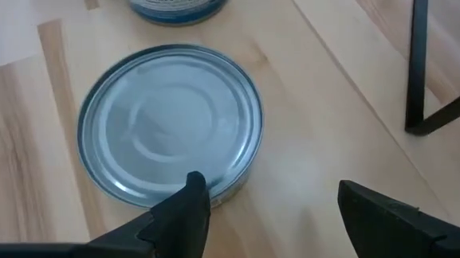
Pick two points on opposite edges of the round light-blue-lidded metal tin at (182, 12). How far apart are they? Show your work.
Physical span ≈ 5.2 cm
Edges: (137, 12), (215, 12)
Span in the image = 215 − 137 = 78 px
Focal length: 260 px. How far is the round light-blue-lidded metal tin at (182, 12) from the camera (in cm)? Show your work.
Distance from the camera = focal length × physical span / span in the image = 260 × 5.2 / 78 = 17.3 cm
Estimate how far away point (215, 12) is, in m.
0.176
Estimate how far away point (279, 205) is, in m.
0.135
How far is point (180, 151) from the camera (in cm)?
11.9
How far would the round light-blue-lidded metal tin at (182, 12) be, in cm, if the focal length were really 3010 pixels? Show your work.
Distance from the camera = focal length × physical span / span in the image = 3010 × 5.2 / 78 = 200.7 cm
